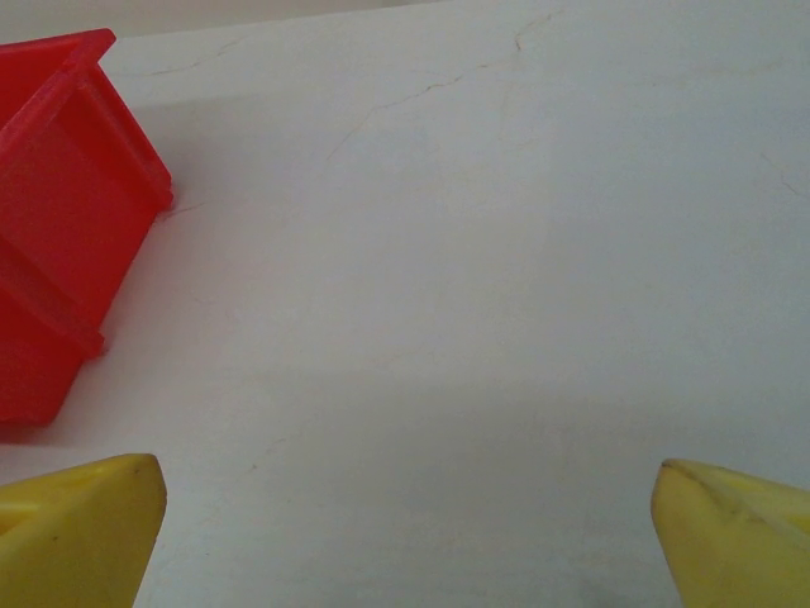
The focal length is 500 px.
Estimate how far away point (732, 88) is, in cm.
25.2
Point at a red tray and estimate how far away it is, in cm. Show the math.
Position in the image: (85, 183)
Endpoints: (86, 32), (86, 359)
Size in the image = 359 − 32 = 327 px
True size ≈ 14.2 cm
Distance from the camera = focal length × true size ÷ size in the image = 500 × 14.2 ÷ 327 = 21.7 cm
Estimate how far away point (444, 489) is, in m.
0.154
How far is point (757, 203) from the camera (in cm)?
20.4
